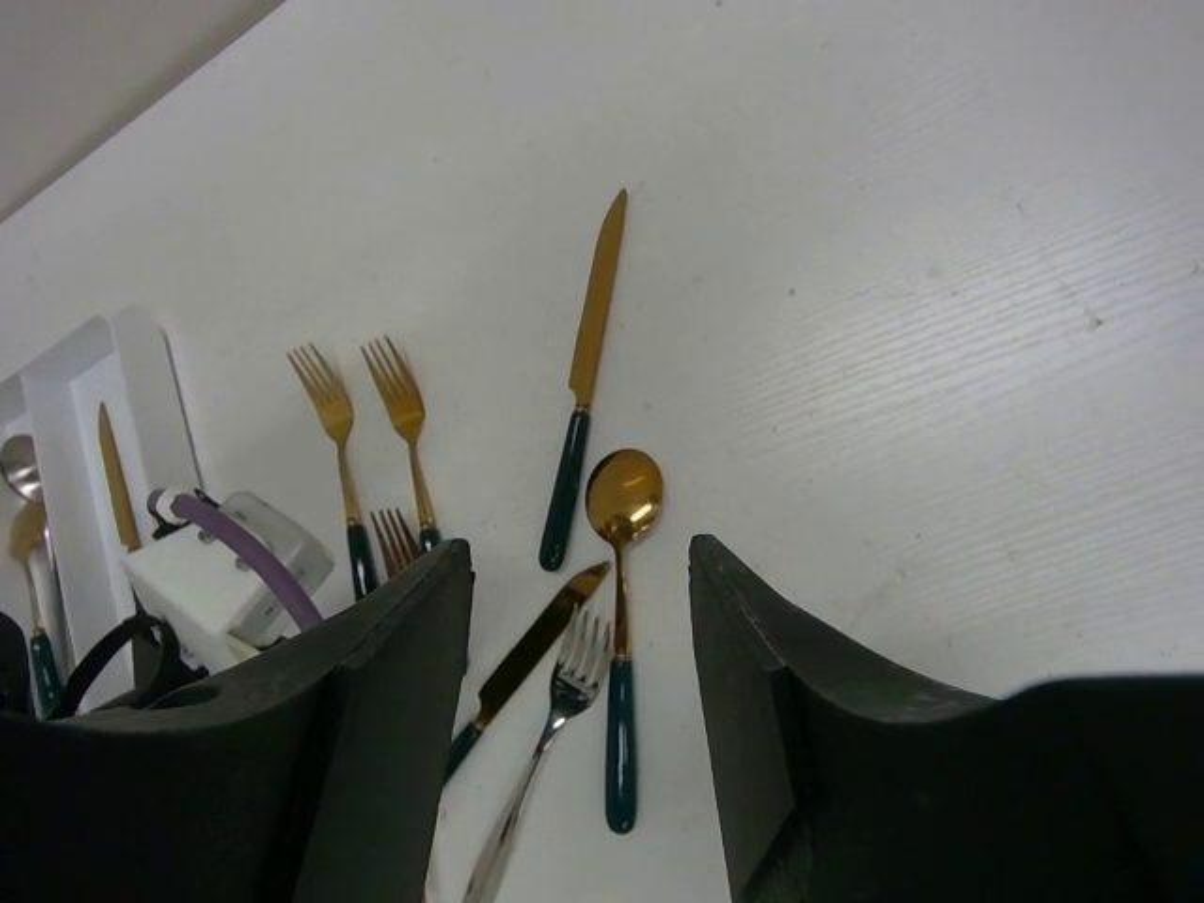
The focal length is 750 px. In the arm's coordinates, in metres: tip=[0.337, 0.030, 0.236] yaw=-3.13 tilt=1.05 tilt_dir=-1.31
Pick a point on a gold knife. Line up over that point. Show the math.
Gold knife: pixel (591, 330)
Spot straight below the gripper: (777, 548)
Error right in the image ≈ -0.089 m
Error up in the image ≈ 0.112 m
Image right, in the arm's axes = (cos(yaw), sin(yaw)) = (cos(-3.13), sin(-3.13)) = (-1.000, -0.012)
Image up, in the arm's axes = (-sin(yaw), cos(yaw)) = (0.012, -1.000)
Move = error right × image right + error up × image up = -0.089 × (-1.000, -0.012) + 0.112 × (0.012, -1.000) = (0.090, -0.111) m
Target = tip + move = (0.337, 0.030) + (0.090, -0.111) = (0.427, -0.081) m
Distance to move = √(0.090² + (-0.111)²) = 0.143 m
Lined up already (within 0.02 m)? 0.143 ≥ 0.02, so no
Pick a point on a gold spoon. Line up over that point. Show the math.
Gold spoon: pixel (625, 490)
Spot straight below the gripper: (777, 548)
Error right in the image ≈ -0.072 m
Error up in the image ≈ 0.030 m
Image right, in the arm's axes = (cos(yaw), sin(yaw)) = (cos(-3.13), sin(-3.13)) = (-1.000, -0.012)
Image up, in the arm's axes = (-sin(yaw), cos(yaw)) = (0.012, -1.000)
Move = error right × image right + error up × image up = -0.072 × (-1.000, -0.012) + 0.030 × (0.012, -1.000) = (0.072, -0.029) m
Target = tip + move = (0.337, 0.030) + (0.072, -0.029) = (0.409, 0.001) m
Distance to move = √(0.072² + (-0.029)²) = 0.078 m
Lined up already (within 0.02 m)? 0.078 ≥ 0.02, so no
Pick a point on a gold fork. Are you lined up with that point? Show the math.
Gold fork: pixel (396, 380)
Spot straight below the gripper: (777, 548)
Error right in the image ≈ -0.212 m
Error up in the image ≈ 0.098 m
Image right, in the arm's axes = (cos(yaw), sin(yaw)) = (cos(-3.13), sin(-3.13)) = (-1.000, -0.012)
Image up, in the arm's axes = (-sin(yaw), cos(yaw)) = (0.012, -1.000)
Move = error right × image right + error up × image up = -0.212 × (-1.000, -0.012) + 0.098 × (0.012, -1.000) = (0.213, -0.095) m
Target = tip + move = (0.337, 0.030) + (0.213, -0.095) = (0.550, -0.065) m
Distance to move = √(0.213² + (-0.095)²) = 0.233 m
Lined up (within 0.02 m)? 0.233 ≥ 0.02, so no
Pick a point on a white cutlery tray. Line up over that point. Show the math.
White cutlery tray: pixel (147, 422)
Spot straight below the gripper: (777, 548)
Error right in the image ≈ -0.390 m
Error up in the image ≈ 0.085 m
Image right, in the arm's axes = (cos(yaw), sin(yaw)) = (cos(-3.13), sin(-3.13)) = (-1.000, -0.012)
Image up, in the arm's axes = (-sin(yaw), cos(yaw)) = (0.012, -1.000)
Move = error right × image right + error up × image up = -0.390 × (-1.000, -0.012) + 0.085 × (0.012, -1.000) = (0.391, -0.080) m
Target = tip + move = (0.337, 0.030) + (0.391, -0.080) = (0.728, -0.050) m
Distance to move = √(0.391² + (-0.080)²) = 0.399 m
Lined up already (within 0.02 m)? 0.399 ≥ 0.02, so no
